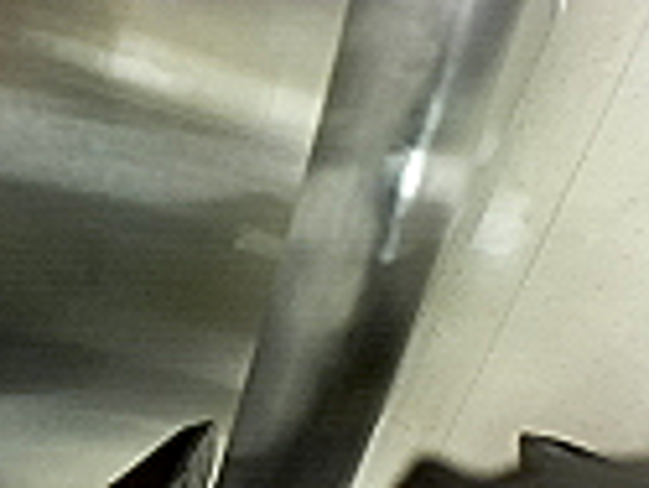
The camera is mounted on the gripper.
Now find how far point 526,381 is from point 630,412.
(A) 14.9 cm
(B) 23.5 cm
=> A
Report the depth value at point 334,173.
(A) 29.4 cm
(B) 12.2 cm
(C) 19.0 cm
=> B
How distant is point 2,106 from point 340,345?
(A) 13.6 cm
(B) 27.0 cm
(C) 53.5 cm
=> A
Which is at less depth: point 2,106 or point 630,412?
(A) point 2,106
(B) point 630,412
=> A
